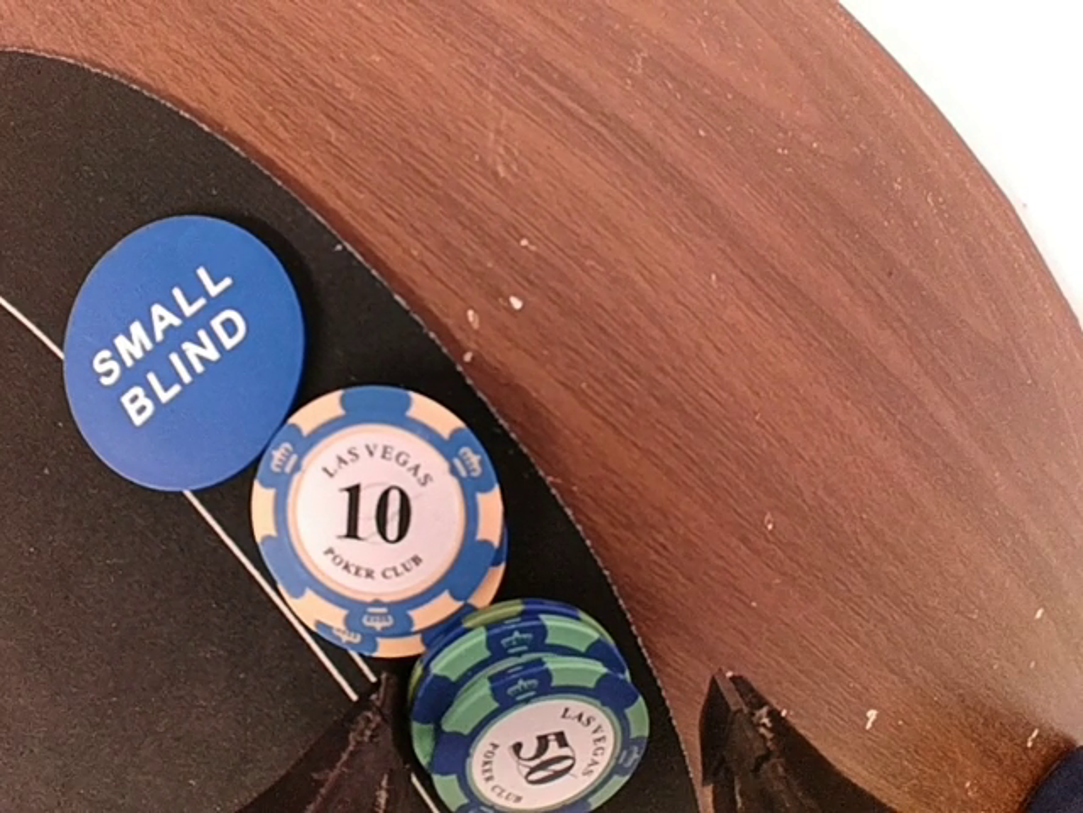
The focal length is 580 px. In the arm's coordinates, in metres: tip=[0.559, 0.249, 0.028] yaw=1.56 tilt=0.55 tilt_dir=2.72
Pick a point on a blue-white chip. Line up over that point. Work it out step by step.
Blue-white chip: pixel (378, 507)
Where the gripper would land: (559, 710)
Gap right in the image ≈ -0.029 m
Gap up in the image ≈ 0.038 m
Image right, in the arm's axes = (cos(yaw), sin(yaw)) = (cos(1.56), sin(1.56)) = (0.011, 1.000)
Image up, in the arm's axes = (-sin(yaw), cos(yaw)) = (-1.000, 0.011)
Move = gap right × image right + gap up × image up = -0.029 × (0.011, 1.000) + 0.038 × (-1.000, 0.011) = (-0.038, -0.029) m
Target = tip + move = (0.559, 0.249) + (-0.038, -0.029) = (0.521, 0.220) m
Distance to move = √((-0.038)² + (-0.029)²) = 0.048 m
Lined up already (within 0.02 m)? 0.048 ≥ 0.02, so no
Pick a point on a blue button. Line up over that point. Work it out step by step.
Blue button: pixel (186, 326)
Where the gripper would land: (559, 710)
Gap right in the image ≈ -0.064 m
Gap up in the image ≈ 0.067 m
Image right, in the arm's axes = (cos(yaw), sin(yaw)) = (cos(1.56), sin(1.56)) = (0.011, 1.000)
Image up, in the arm's axes = (-sin(yaw), cos(yaw)) = (-1.000, 0.011)
Move = gap right × image right + gap up × image up = -0.064 × (0.011, 1.000) + 0.067 × (-1.000, 0.011) = (-0.068, -0.063) m
Target = tip + move = (0.559, 0.249) + (-0.068, -0.063) = (0.491, 0.186) m
Distance to move = √((-0.068)² + (-0.063)²) = 0.093 m
Lined up already (within 0.02 m)? 0.093 ≥ 0.02, so no
